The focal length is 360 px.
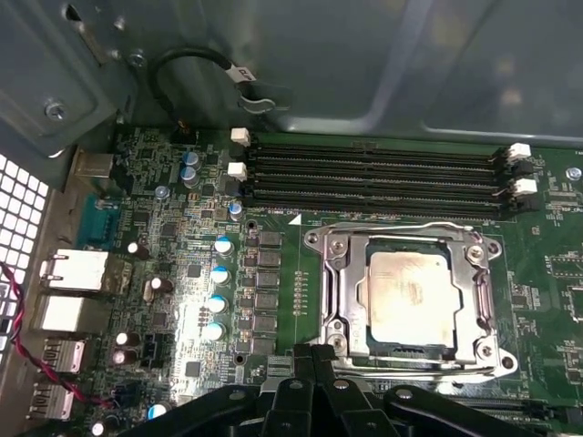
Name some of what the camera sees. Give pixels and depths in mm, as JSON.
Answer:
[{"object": "cpu cover", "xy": [480, 293], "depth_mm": 175}, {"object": "case wall", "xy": [364, 64], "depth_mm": 161}]

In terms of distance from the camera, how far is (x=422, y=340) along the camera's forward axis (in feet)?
0.543

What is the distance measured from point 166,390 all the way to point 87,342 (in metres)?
0.041

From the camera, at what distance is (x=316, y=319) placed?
0.575 ft

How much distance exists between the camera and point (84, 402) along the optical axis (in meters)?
0.155

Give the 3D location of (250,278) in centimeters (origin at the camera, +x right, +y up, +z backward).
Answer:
(-1.9, -2.8, -18.1)

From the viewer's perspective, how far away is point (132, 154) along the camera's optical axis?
202mm

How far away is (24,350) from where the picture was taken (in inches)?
4.89

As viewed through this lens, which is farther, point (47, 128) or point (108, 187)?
point (108, 187)

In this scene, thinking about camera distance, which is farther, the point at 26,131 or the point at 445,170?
the point at 445,170

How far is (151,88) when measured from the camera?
6.47 inches

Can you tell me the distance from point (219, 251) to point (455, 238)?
0.120m

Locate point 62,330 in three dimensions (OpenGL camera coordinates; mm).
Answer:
(-93, -45, -147)

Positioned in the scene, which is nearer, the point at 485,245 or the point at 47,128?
the point at 47,128

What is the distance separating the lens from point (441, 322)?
0.552 ft

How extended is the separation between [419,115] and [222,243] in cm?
12.2

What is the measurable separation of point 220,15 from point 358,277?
0.421 ft

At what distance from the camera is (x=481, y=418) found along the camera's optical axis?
9.4 centimetres
